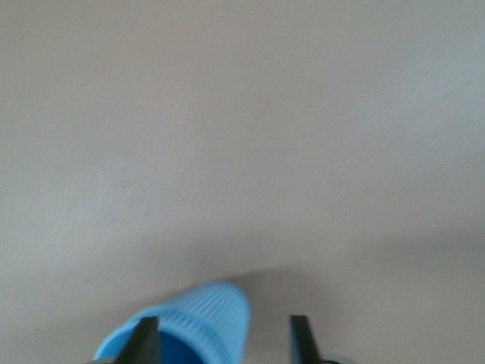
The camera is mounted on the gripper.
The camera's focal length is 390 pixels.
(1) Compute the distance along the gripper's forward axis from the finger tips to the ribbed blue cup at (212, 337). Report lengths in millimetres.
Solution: About 52 mm along the axis.
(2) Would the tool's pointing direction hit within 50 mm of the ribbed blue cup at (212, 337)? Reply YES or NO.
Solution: YES
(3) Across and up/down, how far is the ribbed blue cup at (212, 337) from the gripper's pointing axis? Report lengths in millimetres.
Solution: The gripper should go 10 mm left and 28 mm down.
